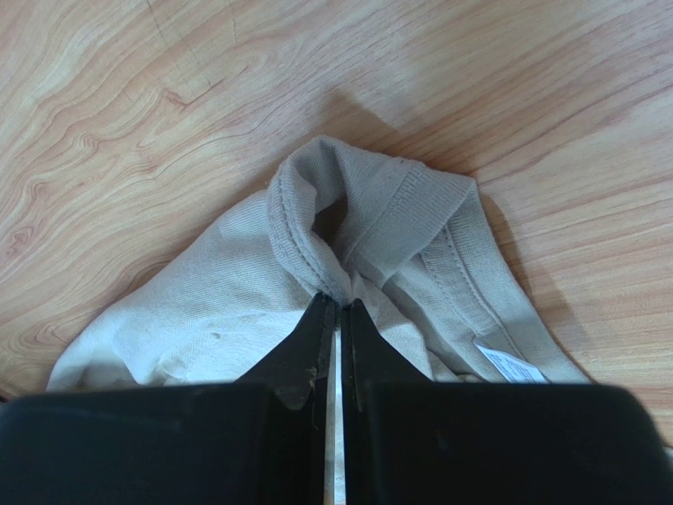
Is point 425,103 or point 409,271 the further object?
point 409,271

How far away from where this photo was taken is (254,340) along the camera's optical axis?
8.66 inches

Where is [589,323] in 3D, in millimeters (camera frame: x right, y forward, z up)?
(90, 159, -25)

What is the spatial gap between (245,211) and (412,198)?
64mm

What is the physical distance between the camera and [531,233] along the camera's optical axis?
140 millimetres

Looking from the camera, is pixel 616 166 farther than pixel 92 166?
No

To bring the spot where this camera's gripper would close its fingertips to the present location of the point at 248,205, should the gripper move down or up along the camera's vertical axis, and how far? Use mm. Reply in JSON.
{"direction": "up", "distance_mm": 34}

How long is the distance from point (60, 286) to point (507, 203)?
276mm

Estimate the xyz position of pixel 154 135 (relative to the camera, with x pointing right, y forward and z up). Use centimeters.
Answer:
(-6.6, 16.4, 4.3)

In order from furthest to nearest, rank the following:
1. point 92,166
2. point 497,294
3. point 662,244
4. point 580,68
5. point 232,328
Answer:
1. point 232,328
2. point 92,166
3. point 497,294
4. point 662,244
5. point 580,68

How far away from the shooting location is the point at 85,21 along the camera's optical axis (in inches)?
5.50

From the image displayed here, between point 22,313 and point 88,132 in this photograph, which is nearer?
point 88,132

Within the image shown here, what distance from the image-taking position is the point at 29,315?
1.137ft

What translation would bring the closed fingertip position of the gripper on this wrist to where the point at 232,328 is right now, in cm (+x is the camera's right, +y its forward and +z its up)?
(-5.1, 6.8, -2.0)

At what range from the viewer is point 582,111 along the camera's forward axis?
11.0cm

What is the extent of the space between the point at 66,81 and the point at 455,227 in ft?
0.475

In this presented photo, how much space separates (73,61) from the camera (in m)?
0.152

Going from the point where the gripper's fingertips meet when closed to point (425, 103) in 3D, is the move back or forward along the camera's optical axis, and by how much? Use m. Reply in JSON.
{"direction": "back", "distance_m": 0.028}

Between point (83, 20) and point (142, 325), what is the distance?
149mm

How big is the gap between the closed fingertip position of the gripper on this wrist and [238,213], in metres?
0.053

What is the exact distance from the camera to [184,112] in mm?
152

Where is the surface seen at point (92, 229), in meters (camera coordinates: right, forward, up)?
(-0.122, 0.226, 0.011)

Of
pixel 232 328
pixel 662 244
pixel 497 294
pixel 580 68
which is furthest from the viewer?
pixel 232 328

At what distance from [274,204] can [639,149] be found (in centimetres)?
10.0

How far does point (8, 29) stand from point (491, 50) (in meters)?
0.156

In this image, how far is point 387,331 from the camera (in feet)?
0.588

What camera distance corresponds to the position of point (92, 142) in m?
0.179
